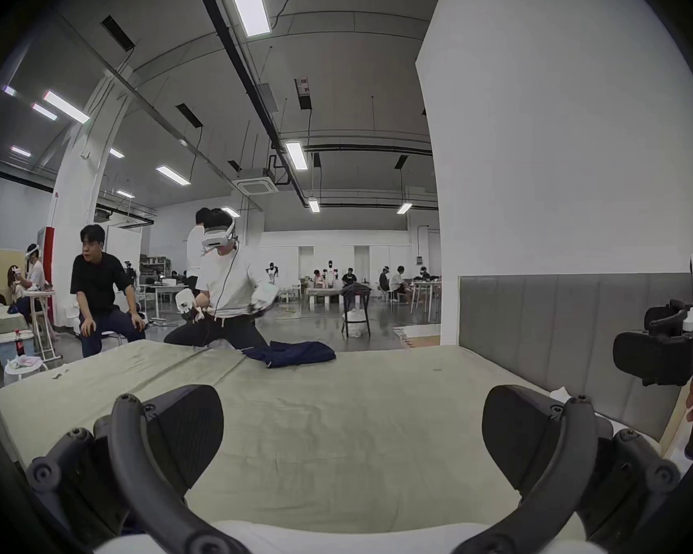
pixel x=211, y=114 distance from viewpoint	440.8 cm
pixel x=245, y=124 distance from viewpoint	510.4 cm
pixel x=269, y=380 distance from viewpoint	75.4 cm
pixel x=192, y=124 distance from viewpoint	453.2 cm
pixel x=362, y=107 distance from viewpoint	482.4 cm
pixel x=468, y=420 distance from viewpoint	46.8 cm
